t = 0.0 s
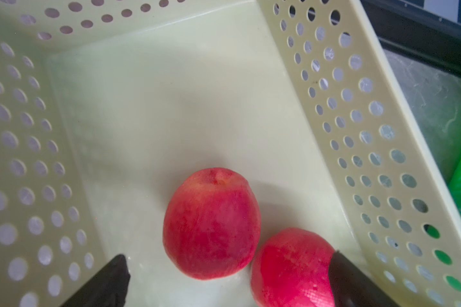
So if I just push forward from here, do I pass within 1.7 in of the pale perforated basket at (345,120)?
No

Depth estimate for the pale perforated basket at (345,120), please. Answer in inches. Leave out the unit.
6.1

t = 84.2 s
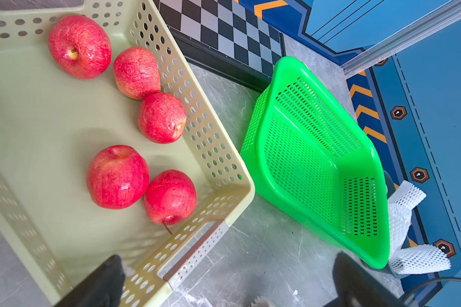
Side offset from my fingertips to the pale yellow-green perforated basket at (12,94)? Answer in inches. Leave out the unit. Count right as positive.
-9.0

